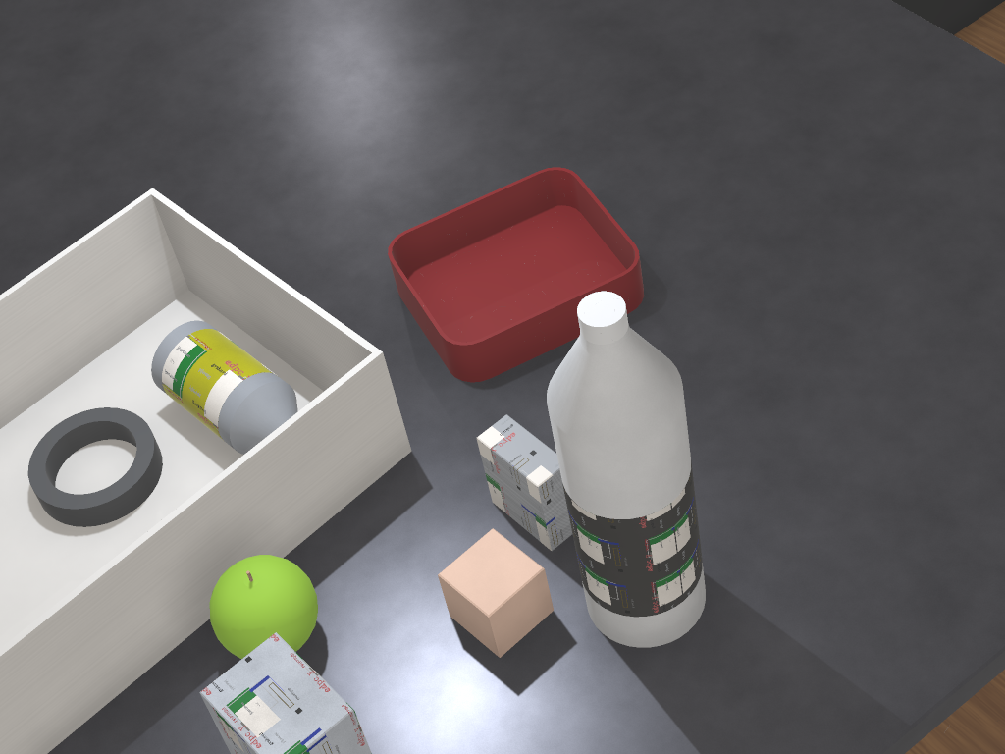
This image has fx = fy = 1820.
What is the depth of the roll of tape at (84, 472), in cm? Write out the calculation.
True size ≈ 10.3 cm
Edge pixels: (37, 496), (154, 438)
Size in the image = √((154 − 37)² + (496 − 438)²) = 131 px
Distance from the camera = focal length × true size / size in the image = 1820 × 10.3 / 131 = 143.1 cm
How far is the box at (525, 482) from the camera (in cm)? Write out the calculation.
True size ≈ 9.8 cm
Edge pixels: (509, 417), (540, 541)
Size in the image = √((540 − 509)² + (541 − 417)²) = 128 px
Distance from the camera = focal length × true size / size in the image = 1820 × 9.8 / 128 = 139.3 cm
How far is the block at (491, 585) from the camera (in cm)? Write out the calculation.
True size ≈ 7.5 cm
Edge pixels: (463, 553), (530, 630)
Size in the image = √((530 − 463)² + (630 − 553)²) = 102 px
Distance from the camera = focal length × true size / size in the image = 1820 × 7.5 / 102 = 133.8 cm
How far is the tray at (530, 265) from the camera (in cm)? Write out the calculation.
True size ≈ 19.1 cm
Edge pixels: (415, 319), (618, 224)
Size in the image = √((618 − 415)² + (319 − 224)²) = 224 px
Distance from the camera = focal length × true size / size in the image = 1820 × 19.1 / 224 = 155.2 cm
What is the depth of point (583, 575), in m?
1.288
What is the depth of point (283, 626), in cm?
130.4
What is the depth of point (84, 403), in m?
1.549
